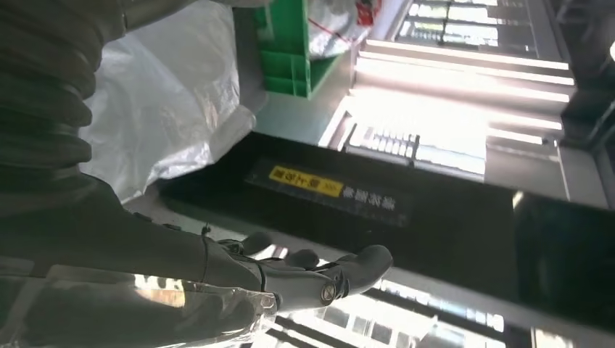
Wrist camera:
What's the length of the vector from point (534,286) to the point located at (167,95)? Around 14.1 inches.
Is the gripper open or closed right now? It looks open.
What distance is point (402,118) from the camera at? Around 110.9 inches.
Could you estimate how far the point located at (167,95) is from the camera? Around 9.9 inches.
If I'm looking through this camera, how far away is point (534,286)? Around 10.9 inches.
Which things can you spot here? I can see a dark robotic hand, clear plastic sheeting, a green plastic container, a long black panel with a yellow label, and bright windows.
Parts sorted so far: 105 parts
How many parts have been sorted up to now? So far, 105 parts have been sorted.
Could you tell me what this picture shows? A dark robotic hand reaches out beside a long black panel with a yellow label, with clear plastic and a green container nearby and bright light coming through windows.
